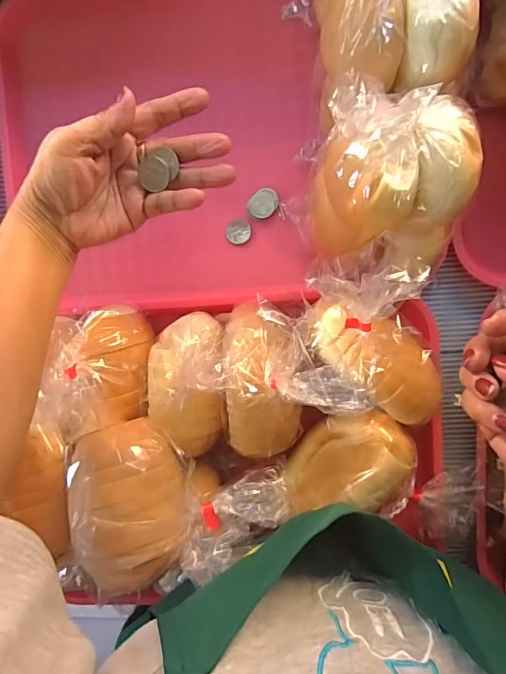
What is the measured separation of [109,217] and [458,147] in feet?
0.82

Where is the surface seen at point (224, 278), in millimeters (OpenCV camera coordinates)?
(-28, -57, 452)

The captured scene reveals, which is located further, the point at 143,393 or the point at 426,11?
the point at 143,393

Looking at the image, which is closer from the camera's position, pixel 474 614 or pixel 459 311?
pixel 474 614

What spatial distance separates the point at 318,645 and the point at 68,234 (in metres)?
0.31

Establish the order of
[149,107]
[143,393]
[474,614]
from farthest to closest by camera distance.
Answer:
1. [143,393]
2. [149,107]
3. [474,614]

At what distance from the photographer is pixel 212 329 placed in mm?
395

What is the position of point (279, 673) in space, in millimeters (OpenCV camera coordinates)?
(12, 150, 199)

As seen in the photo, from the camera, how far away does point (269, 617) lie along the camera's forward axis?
230 millimetres

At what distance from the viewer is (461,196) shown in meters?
0.31

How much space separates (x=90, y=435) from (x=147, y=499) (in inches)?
2.66

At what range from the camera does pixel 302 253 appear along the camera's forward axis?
439 millimetres

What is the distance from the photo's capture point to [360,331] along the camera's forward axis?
1.145 ft

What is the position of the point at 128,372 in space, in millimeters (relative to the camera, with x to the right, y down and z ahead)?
(-105, 30, 387)

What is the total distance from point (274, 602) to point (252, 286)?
0.932ft

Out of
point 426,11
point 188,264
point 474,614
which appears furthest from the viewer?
point 188,264

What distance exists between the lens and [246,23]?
17.76 inches

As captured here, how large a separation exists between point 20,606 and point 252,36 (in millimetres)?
491

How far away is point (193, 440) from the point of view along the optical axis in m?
0.39

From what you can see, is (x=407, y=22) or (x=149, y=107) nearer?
(x=407, y=22)

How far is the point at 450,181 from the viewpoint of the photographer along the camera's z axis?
297mm

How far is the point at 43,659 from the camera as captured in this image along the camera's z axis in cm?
18.9

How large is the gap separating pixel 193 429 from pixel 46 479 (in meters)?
0.12
